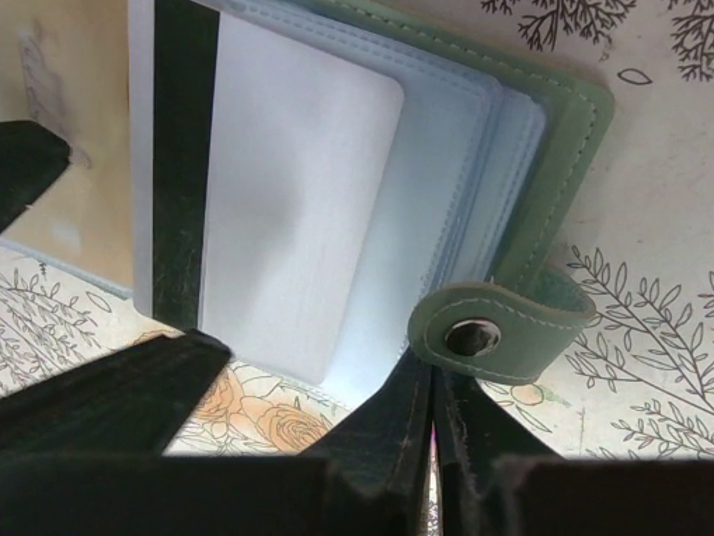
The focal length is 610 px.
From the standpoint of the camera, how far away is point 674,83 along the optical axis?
9.9 centimetres

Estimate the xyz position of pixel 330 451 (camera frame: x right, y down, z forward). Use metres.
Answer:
(-0.003, 0.024, 0.081)

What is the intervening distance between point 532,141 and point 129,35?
8.2 cm

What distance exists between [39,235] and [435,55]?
13.2cm

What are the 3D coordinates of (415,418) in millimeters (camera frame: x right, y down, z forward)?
(9, 23, 93)

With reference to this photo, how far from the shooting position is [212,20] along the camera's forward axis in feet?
0.387

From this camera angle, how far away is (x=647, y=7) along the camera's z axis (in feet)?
0.311

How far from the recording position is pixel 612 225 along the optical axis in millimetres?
117

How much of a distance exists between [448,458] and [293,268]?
0.074 metres

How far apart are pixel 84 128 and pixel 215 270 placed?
44 mm

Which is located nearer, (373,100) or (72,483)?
(72,483)

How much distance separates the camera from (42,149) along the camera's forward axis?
150mm

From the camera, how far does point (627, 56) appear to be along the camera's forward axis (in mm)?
100

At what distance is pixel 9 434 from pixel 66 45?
0.289 feet

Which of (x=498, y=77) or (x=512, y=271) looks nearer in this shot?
(x=498, y=77)

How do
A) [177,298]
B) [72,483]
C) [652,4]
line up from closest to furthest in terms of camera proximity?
[72,483] < [652,4] < [177,298]

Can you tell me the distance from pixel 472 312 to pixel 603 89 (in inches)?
1.83

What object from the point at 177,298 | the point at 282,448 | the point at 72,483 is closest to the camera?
the point at 72,483

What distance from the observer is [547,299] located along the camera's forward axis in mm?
130

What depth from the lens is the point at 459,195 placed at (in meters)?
0.119

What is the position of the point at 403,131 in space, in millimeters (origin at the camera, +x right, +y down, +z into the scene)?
(9, -26, 116)

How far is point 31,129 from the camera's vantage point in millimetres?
150

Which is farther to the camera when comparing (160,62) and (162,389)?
(160,62)
